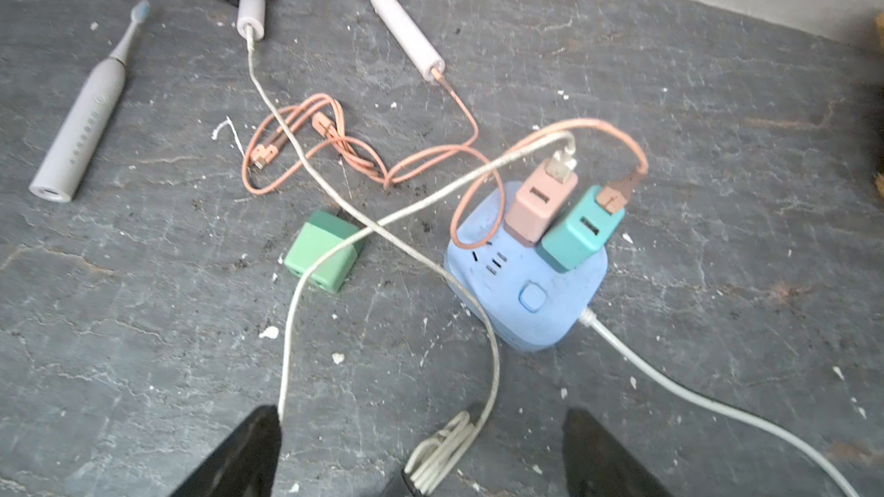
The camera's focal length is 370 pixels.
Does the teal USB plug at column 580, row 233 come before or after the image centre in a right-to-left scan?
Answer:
before
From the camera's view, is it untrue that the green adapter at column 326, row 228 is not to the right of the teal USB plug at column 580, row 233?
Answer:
no
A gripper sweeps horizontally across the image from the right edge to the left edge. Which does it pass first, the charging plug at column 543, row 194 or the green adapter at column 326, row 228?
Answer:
the charging plug
